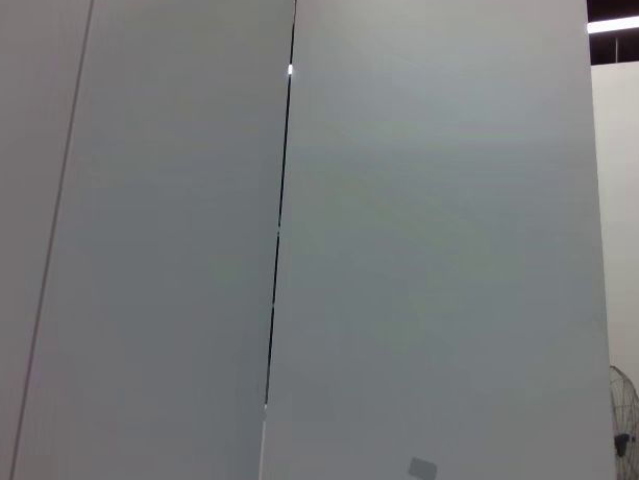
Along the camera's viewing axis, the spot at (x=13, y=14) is 17 inches out.
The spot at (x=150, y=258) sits 23 inches from the camera.
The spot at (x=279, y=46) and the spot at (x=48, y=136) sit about 20 inches from each other.
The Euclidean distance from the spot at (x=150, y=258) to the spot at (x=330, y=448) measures 14 inches.
